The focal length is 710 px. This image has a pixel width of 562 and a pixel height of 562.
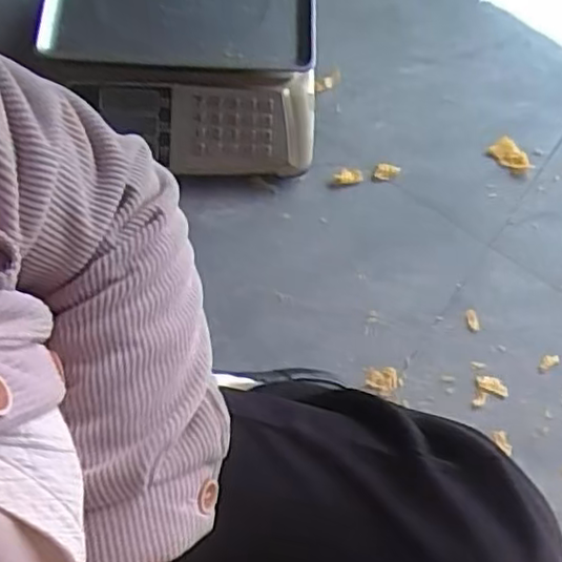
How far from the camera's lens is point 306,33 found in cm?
90.0

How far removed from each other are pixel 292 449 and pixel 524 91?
2.519 feet

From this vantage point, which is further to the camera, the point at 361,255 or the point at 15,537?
the point at 361,255

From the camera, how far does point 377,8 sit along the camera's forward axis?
105.8cm

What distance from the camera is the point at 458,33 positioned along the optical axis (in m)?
1.025

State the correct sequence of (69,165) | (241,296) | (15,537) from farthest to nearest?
1. (241,296)
2. (69,165)
3. (15,537)

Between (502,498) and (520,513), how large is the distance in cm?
1.2

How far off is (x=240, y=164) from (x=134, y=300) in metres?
0.577

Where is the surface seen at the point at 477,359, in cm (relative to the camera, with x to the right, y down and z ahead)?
(23.4, 9.4, 84.1)

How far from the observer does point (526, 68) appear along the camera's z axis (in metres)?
1.010

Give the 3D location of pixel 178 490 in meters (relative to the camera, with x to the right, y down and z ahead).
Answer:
(-0.052, 0.105, 0.362)

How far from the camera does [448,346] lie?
2.784 ft

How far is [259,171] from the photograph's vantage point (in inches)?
36.34

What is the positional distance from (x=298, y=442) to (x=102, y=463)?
0.381 ft

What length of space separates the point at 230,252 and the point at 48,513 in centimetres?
63.9

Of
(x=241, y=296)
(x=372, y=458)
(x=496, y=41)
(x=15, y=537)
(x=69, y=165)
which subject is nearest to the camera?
(x=15, y=537)

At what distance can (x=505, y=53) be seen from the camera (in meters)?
1.020

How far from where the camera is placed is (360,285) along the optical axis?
87.4 centimetres

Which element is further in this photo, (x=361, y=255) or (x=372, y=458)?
(x=361, y=255)

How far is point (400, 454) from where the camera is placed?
40.0cm

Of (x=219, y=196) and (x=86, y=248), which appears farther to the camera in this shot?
(x=219, y=196)

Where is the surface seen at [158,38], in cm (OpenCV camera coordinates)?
(-15.7, -31.0, 90.7)

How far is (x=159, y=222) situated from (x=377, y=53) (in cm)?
78.1
